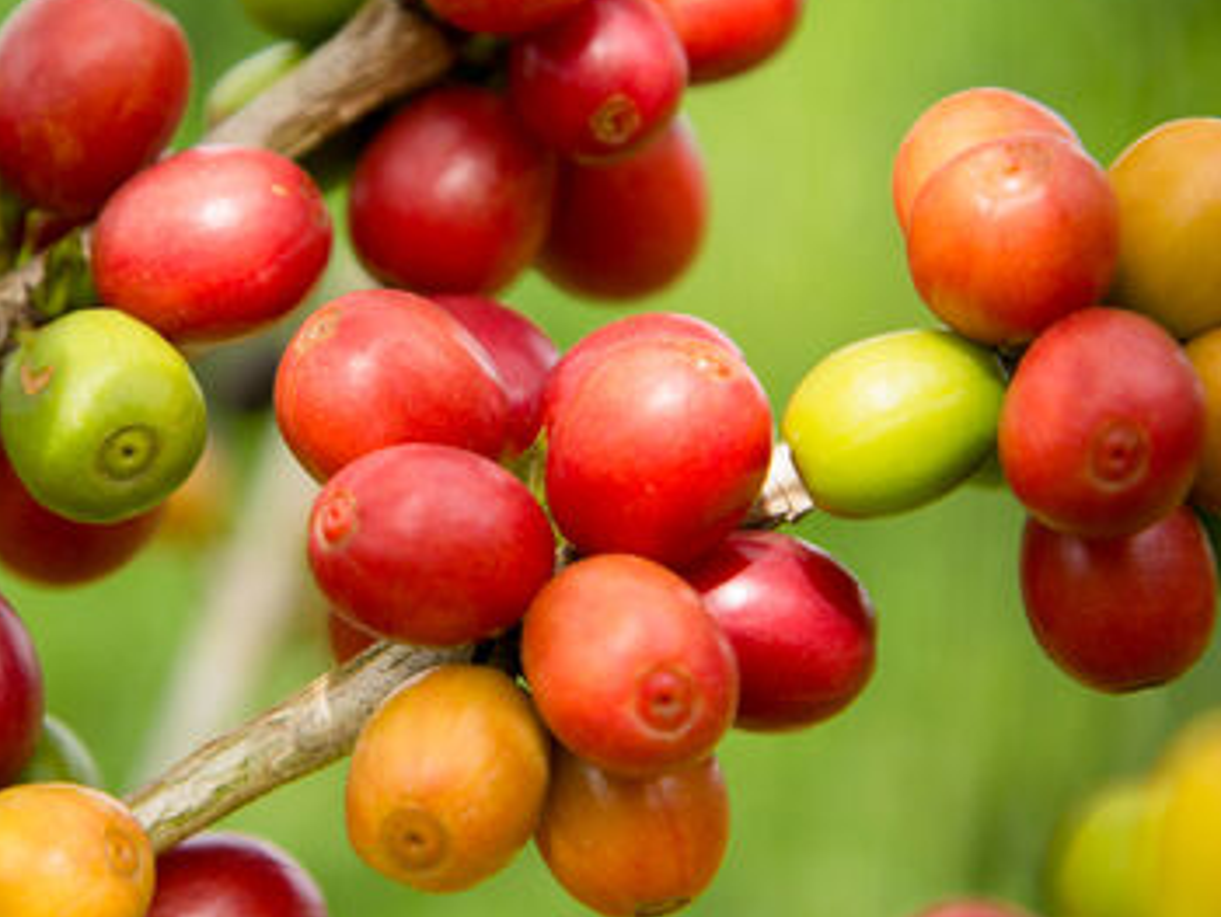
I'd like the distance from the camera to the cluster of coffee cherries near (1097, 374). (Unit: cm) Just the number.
19.7
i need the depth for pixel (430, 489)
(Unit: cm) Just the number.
20.0
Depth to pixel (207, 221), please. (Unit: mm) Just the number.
218
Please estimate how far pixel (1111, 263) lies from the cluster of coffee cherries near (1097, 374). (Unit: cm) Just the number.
0.9
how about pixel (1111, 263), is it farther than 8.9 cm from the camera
yes
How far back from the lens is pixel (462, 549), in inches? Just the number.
7.9
